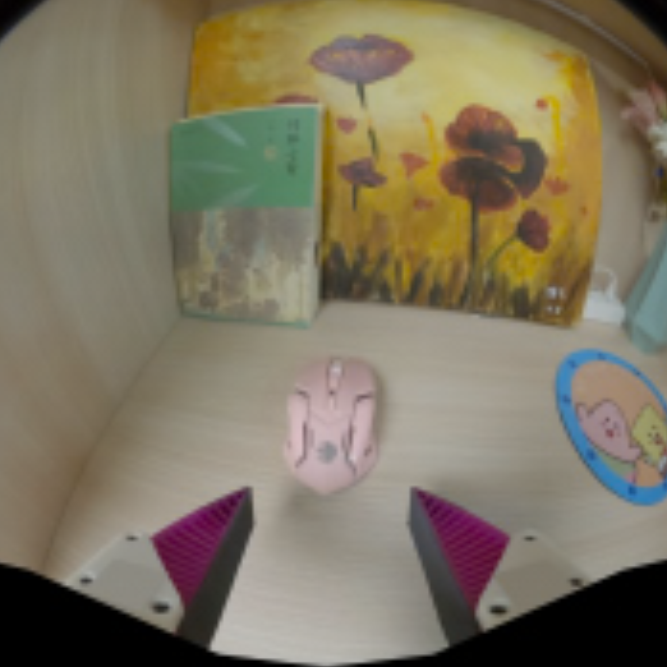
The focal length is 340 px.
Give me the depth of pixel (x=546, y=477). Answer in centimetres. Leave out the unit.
21.1
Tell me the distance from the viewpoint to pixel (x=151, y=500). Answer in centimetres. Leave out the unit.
20.1
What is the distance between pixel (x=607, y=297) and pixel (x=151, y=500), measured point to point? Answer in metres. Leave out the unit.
0.614
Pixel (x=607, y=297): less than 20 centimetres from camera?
nope
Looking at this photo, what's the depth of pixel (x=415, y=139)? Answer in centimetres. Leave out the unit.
29.9
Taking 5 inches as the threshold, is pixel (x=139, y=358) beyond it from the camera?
yep
